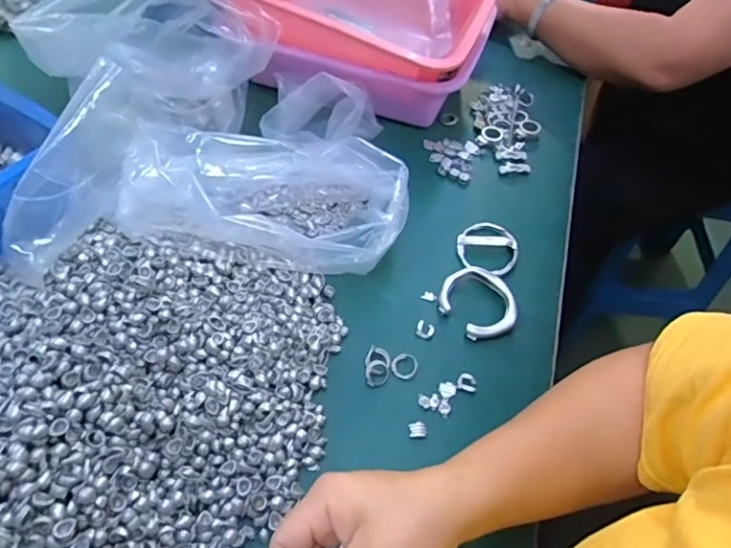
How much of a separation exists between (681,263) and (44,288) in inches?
52.18

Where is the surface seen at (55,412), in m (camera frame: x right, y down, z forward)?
(-0.205, 0.091, 0.358)

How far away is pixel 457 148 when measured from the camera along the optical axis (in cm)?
62.6

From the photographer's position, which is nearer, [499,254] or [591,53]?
[499,254]

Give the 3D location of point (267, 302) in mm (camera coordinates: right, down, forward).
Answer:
(-84, 24, 467)

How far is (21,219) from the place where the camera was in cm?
41.2

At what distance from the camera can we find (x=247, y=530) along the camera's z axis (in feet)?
1.256

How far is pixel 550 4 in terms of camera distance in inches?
26.85

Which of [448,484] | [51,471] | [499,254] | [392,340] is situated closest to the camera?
[448,484]

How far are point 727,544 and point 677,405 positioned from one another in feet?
0.307

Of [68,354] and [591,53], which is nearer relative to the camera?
[68,354]

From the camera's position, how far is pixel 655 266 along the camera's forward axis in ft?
4.322

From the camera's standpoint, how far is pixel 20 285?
0.428 meters

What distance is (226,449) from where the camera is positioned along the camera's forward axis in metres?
0.402

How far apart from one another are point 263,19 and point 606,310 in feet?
3.115

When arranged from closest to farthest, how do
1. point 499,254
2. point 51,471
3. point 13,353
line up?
1. point 51,471
2. point 13,353
3. point 499,254

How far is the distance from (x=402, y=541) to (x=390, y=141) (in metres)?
0.454

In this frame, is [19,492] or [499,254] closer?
[19,492]

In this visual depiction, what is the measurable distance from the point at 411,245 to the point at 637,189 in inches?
21.66

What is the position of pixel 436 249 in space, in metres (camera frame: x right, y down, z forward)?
(0.071, -0.024, 0.542)

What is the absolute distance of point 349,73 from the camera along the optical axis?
596mm

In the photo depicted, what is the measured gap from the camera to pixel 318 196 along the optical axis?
0.557 m

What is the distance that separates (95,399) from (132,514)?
0.269 ft
